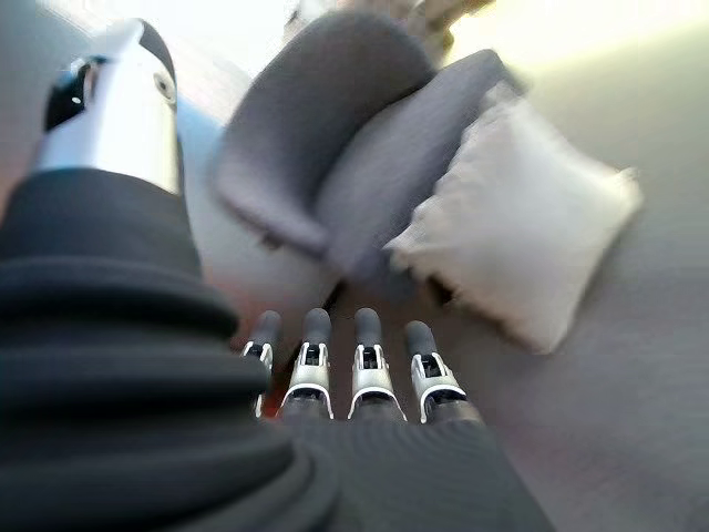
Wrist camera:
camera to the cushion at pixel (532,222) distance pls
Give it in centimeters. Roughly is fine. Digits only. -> 63
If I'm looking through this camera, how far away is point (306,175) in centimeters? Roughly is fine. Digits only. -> 122
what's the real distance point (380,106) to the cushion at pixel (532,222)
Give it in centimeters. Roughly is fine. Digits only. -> 69
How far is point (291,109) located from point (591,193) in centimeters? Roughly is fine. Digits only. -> 91
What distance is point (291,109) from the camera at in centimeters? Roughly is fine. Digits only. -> 120
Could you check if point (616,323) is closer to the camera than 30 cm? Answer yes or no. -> No
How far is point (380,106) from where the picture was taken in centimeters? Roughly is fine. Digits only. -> 115
